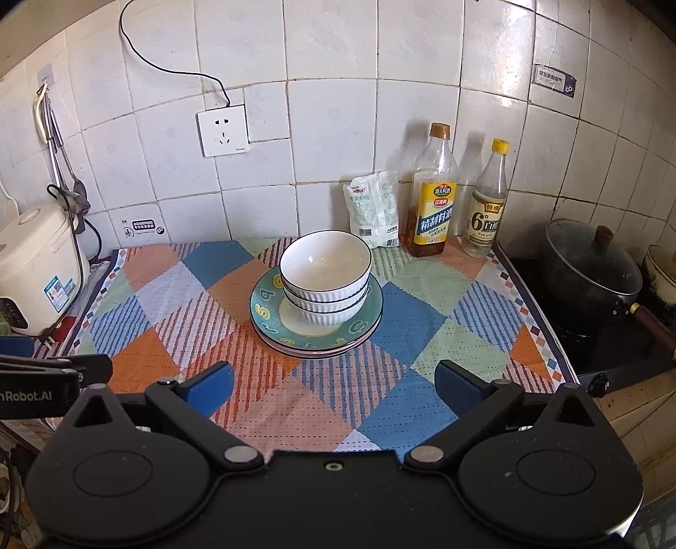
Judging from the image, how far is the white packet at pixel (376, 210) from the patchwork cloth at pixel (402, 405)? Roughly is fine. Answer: I'd say 0.36 m.
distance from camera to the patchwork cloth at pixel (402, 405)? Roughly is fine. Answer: 0.39 m, roughly.
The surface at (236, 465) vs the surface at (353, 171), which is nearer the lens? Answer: The surface at (236, 465) is nearer.
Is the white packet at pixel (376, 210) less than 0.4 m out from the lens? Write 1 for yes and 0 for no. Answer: 0
